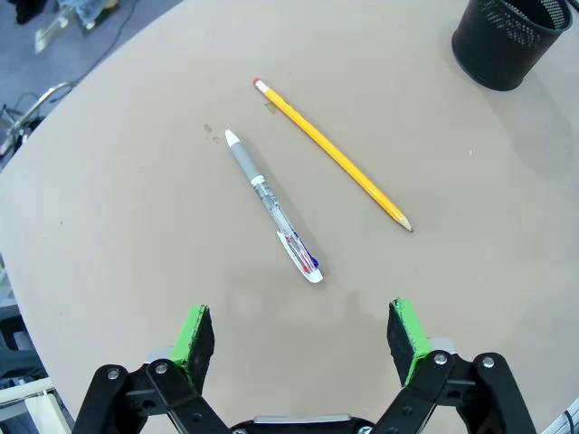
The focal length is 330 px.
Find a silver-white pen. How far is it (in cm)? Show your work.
Pixel: (272, 206)
Edge pixels: (225, 135), (318, 281)
Apparent size = √((318 − 225)² + (281 − 135)²) = 173 px
Real size ≈ 13.9 cm
Depth = focal length × real size / apparent size = 330 × 13.9 / 173 = 26.5 cm
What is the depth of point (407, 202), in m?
0.238
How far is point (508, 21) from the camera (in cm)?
15.7
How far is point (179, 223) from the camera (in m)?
0.265
